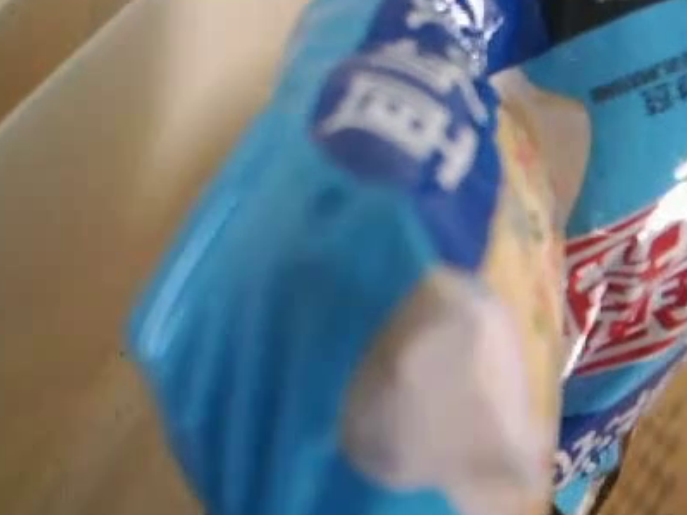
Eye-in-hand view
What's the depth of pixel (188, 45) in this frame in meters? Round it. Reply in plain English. Estimated at 0.22 meters.
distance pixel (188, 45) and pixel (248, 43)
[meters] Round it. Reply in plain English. Somewhere around 0.03 meters.
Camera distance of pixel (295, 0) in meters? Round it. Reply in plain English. 0.25 meters from the camera.
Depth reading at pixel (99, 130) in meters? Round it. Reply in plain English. 0.19 meters from the camera.
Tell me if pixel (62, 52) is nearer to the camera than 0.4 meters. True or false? True
